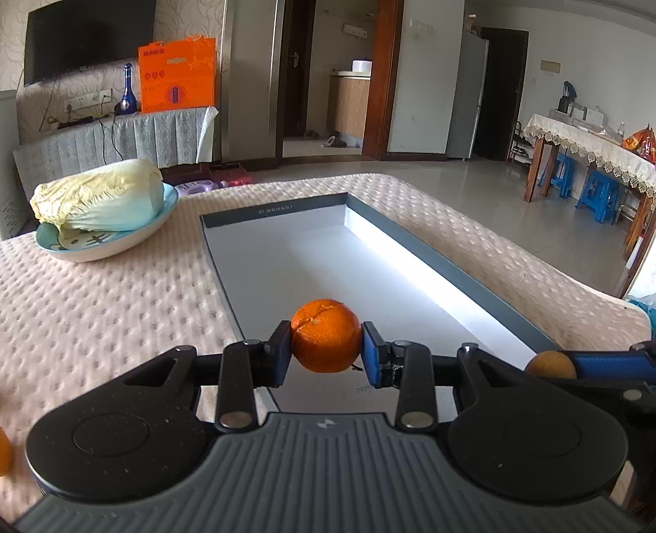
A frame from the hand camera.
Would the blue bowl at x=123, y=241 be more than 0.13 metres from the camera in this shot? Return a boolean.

true

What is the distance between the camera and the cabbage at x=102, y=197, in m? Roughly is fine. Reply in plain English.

The image puts the cabbage at x=102, y=197 at a depth of 0.3 metres.

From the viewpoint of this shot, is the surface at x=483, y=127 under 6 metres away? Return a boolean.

true

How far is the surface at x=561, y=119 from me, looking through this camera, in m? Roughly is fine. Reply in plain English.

The camera is separated from the surface at x=561, y=119 by 2.5 metres.

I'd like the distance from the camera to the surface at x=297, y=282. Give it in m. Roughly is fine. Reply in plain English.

The camera is separated from the surface at x=297, y=282 by 0.3 metres.

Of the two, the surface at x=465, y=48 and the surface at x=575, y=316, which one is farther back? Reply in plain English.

Seen from the camera, of the surface at x=465, y=48 and the surface at x=575, y=316 the further one is the surface at x=465, y=48.

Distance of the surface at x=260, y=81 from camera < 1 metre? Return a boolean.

false

